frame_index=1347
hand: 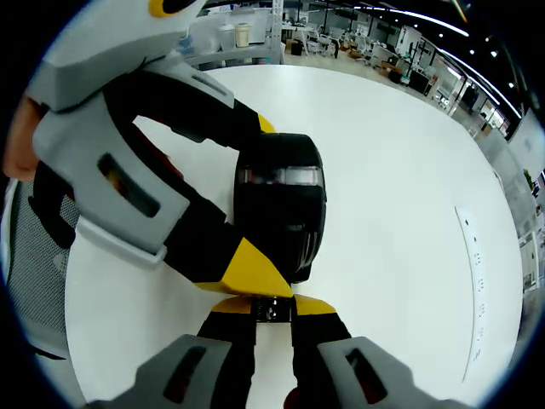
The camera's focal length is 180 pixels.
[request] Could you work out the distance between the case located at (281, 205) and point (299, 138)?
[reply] 4 centimeters
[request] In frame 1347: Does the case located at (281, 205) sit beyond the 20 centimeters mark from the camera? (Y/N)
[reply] N
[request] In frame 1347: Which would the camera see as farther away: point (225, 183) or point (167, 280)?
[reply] point (225, 183)
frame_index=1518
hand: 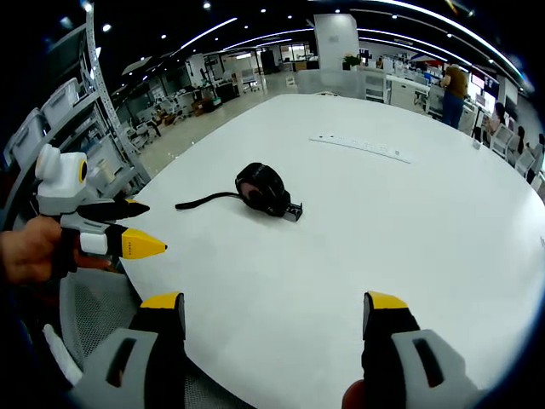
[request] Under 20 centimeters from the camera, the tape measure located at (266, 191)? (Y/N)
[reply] N
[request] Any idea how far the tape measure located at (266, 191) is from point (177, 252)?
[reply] 21 centimeters
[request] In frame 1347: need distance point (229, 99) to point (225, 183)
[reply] 9 centimeters
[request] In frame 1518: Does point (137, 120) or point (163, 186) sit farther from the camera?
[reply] point (137, 120)
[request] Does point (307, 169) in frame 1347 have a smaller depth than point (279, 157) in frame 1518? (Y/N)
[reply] Y
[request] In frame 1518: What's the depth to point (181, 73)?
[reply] 382 centimeters
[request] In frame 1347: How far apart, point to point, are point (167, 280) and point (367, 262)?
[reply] 17 centimeters
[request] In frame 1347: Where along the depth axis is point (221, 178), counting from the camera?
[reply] 18 centimeters
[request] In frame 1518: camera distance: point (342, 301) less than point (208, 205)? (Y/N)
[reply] Y
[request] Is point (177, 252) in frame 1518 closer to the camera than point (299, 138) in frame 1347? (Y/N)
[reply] N
